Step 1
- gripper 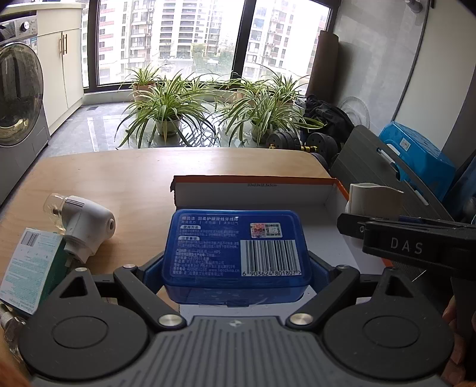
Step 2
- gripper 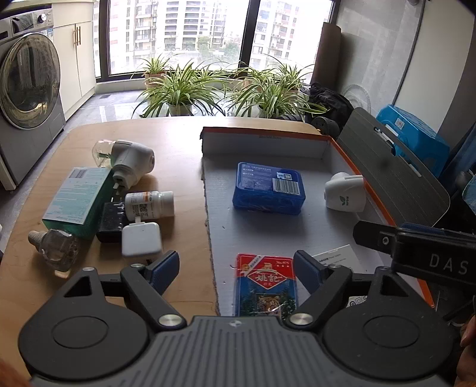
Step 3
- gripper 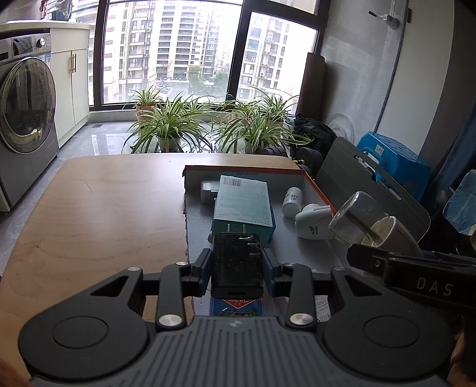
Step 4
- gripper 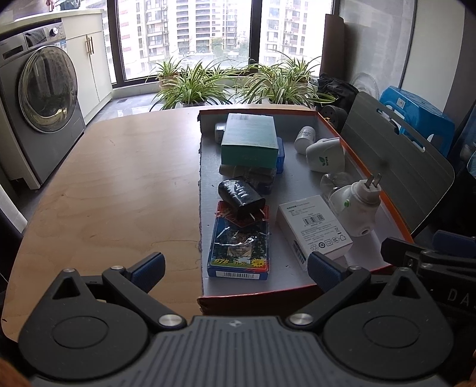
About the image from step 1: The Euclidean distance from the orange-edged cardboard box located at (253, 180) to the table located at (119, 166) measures 214 millimeters.
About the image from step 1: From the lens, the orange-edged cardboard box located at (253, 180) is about 263 millimeters away.
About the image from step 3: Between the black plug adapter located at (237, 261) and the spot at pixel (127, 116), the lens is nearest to the black plug adapter located at (237, 261).
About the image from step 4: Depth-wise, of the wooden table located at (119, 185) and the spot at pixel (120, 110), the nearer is the wooden table located at (119, 185).
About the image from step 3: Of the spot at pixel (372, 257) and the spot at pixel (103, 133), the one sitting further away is the spot at pixel (103, 133).
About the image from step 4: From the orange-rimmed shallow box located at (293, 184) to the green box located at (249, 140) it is 89 millimeters.
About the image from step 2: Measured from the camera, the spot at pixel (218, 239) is 236 millimeters away.
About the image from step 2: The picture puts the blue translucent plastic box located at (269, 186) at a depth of 256 millimeters.
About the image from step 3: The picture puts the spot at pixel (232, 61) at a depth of 1528 millimeters.
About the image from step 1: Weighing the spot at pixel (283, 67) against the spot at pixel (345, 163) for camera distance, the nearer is the spot at pixel (345, 163).
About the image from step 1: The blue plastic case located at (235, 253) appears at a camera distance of 121 millimeters.
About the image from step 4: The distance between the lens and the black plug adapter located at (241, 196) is 223 millimeters.
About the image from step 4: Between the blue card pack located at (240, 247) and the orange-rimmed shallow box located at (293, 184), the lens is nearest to the blue card pack.
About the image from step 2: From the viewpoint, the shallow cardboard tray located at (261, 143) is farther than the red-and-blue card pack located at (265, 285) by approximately 154 millimeters.
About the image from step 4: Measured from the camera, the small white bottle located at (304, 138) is 329 millimeters away.
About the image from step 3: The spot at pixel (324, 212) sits 291 millimeters from the camera.
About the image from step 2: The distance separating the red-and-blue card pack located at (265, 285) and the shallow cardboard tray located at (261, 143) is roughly 228 millimeters.
